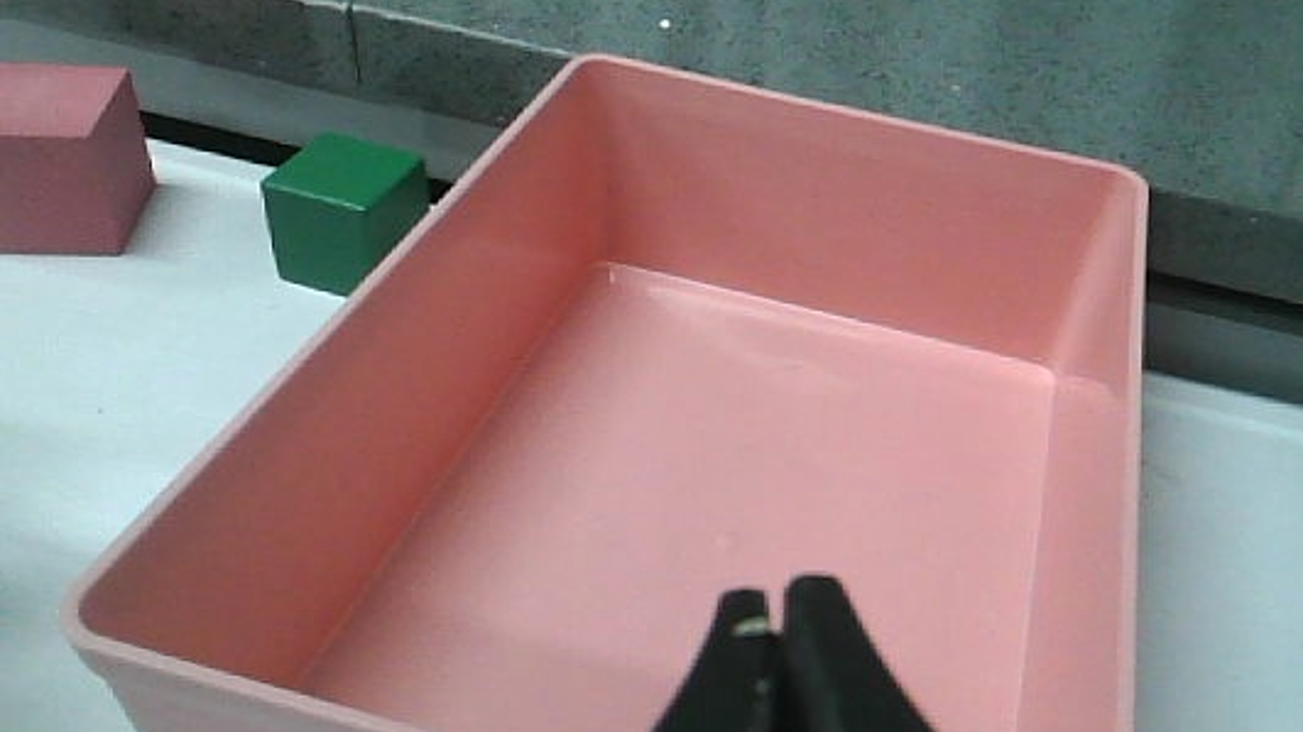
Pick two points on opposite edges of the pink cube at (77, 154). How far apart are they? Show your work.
Physical size ≈ 7.9 cm
Edge pixels: (77, 67), (77, 253)
Size in pixels = 253 − 67 = 186 px
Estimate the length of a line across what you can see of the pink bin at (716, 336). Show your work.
Physical size ≈ 25.5 cm
Edge pixels: (178, 481), (1135, 507)
Size in pixels = √((1135 − 178)² + (507 − 481)²) = 957 px
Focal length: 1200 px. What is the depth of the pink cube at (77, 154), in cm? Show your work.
Distance from the camera = focal length × physical size / size in pixels = 1200 × 7.9 / 186 = 51.0 cm
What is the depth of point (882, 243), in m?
0.522
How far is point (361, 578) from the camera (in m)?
0.398
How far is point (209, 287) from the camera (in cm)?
51.8
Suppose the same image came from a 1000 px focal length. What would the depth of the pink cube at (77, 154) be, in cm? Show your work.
Distance from the camera = focal length × physical size / size in pixels = 1000 × 7.9 / 186 = 42.5 cm
